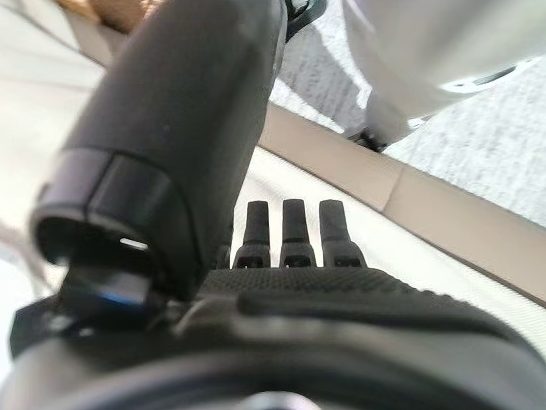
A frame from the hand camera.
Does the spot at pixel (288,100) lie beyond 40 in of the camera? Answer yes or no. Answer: No.
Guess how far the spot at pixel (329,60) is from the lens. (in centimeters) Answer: Looks like 63.9 cm.
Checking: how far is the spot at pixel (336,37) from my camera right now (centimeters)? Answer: Estimated at 63.1 cm.
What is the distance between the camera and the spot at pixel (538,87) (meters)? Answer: Somewhere near 0.591 m.
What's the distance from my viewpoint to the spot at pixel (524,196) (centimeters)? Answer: It's 61.5 cm away.
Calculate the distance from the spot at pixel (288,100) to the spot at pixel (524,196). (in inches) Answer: Around 19.3 in.
